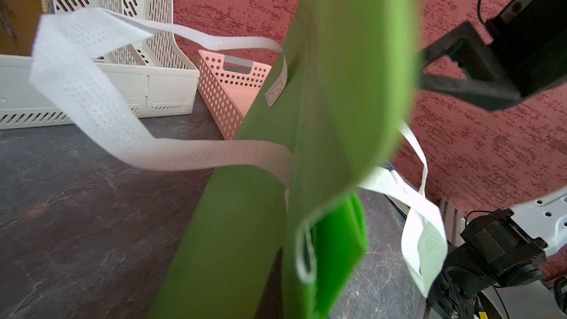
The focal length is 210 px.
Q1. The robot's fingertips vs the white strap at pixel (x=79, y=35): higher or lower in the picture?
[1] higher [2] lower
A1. 2

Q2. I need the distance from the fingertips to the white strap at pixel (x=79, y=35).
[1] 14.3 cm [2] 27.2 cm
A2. 1

